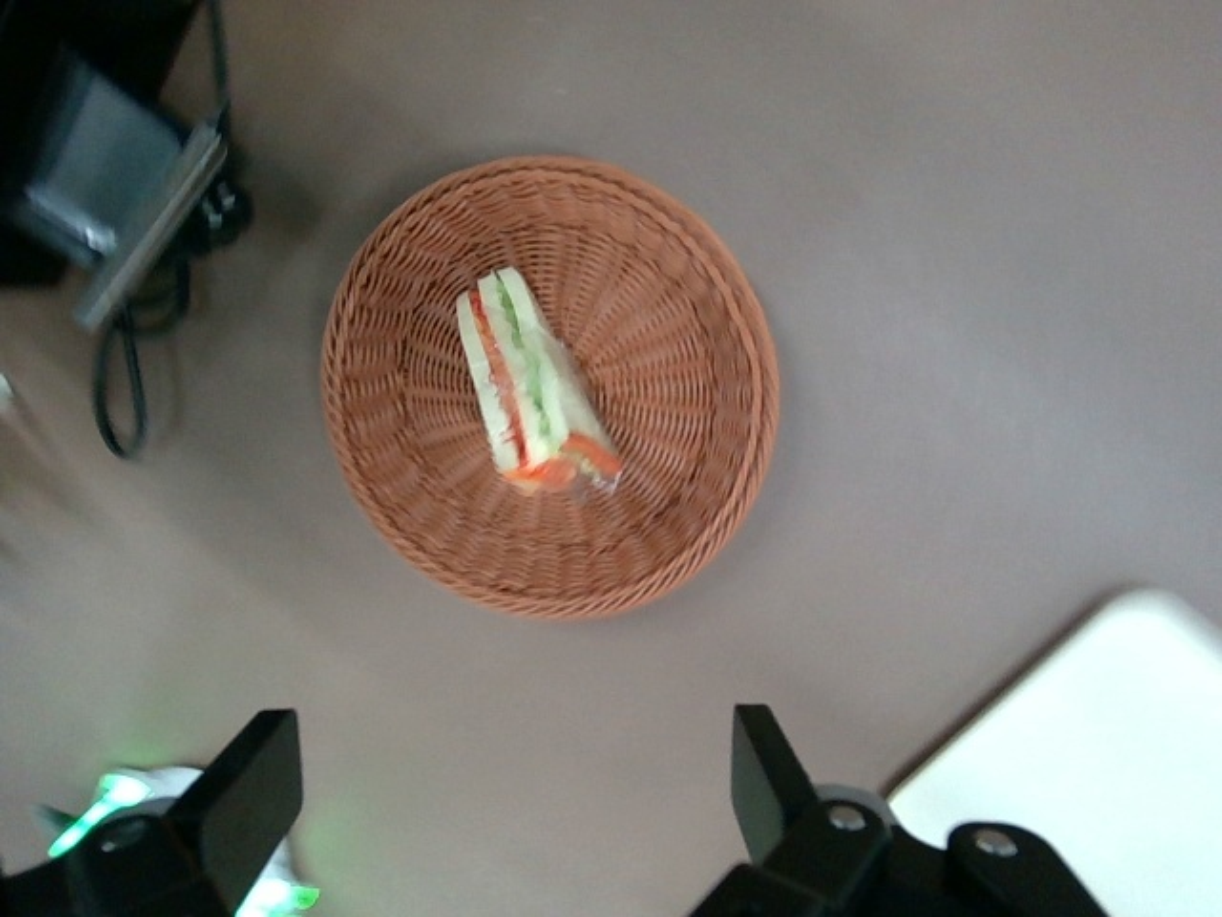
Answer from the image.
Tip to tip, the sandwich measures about 139 mm.
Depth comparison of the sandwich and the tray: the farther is the tray.
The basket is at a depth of 484 mm.
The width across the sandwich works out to 64 mm.
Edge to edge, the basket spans 298 mm.
